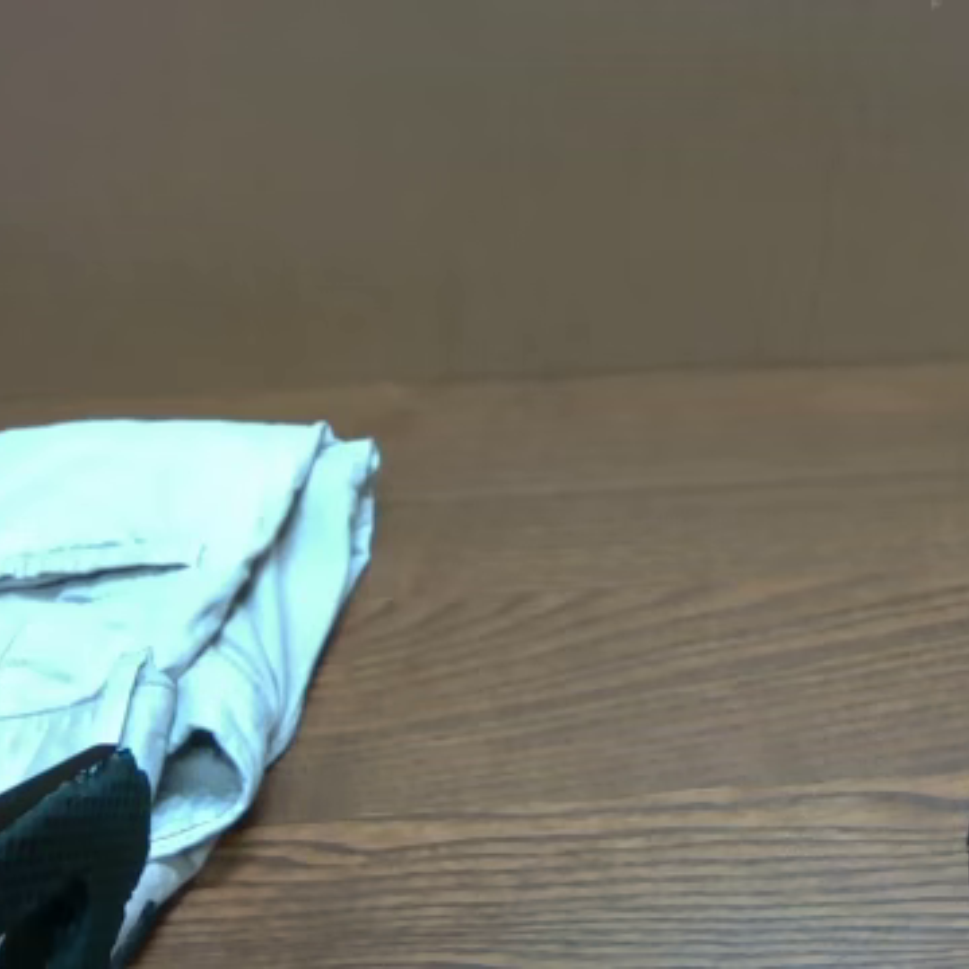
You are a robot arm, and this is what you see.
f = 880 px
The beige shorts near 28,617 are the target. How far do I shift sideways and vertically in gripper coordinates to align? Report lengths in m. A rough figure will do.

0.20 m left, then 0.11 m down

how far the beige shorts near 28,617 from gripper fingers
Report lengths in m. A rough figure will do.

0.31 m

